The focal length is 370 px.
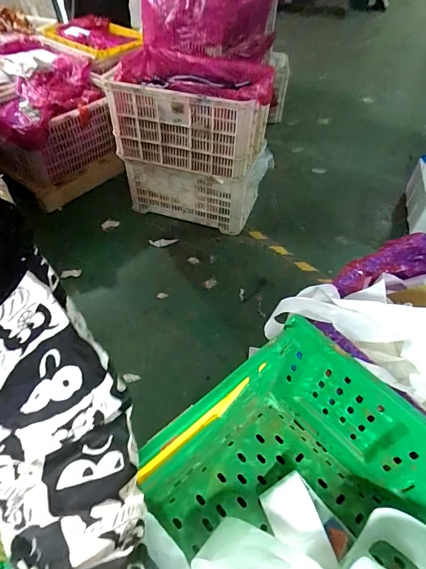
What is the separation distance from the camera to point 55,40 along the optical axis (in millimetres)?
2150

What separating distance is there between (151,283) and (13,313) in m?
1.49

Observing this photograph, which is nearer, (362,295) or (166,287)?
(362,295)

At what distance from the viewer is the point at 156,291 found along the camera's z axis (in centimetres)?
162.6

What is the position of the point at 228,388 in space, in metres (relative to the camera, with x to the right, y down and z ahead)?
(0.017, 0.115, 0.407)

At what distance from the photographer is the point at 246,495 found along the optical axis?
1.727 ft

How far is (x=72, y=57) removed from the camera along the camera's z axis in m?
2.00

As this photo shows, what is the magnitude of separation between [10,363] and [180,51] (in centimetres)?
173.9

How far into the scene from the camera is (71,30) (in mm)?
2235

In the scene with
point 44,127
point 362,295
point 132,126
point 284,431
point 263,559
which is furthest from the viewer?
point 44,127

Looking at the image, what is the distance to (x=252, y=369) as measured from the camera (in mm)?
429

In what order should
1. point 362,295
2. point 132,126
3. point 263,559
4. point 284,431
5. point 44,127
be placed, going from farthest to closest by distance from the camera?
point 44,127 → point 132,126 → point 362,295 → point 284,431 → point 263,559

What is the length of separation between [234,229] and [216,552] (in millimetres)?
1475

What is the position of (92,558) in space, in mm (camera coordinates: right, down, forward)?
(-78, 178, 240)

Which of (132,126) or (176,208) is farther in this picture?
(176,208)

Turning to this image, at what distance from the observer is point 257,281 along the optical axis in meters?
1.63

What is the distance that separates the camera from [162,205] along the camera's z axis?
6.016 feet

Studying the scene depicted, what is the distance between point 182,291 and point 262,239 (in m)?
0.47

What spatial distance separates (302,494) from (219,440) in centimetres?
13.5

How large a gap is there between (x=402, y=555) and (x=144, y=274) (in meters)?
1.41

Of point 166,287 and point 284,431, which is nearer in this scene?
point 284,431

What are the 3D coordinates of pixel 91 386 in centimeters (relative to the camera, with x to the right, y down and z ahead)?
(-8.1, 6.8, 24.7)

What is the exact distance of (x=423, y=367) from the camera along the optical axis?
0.70 meters
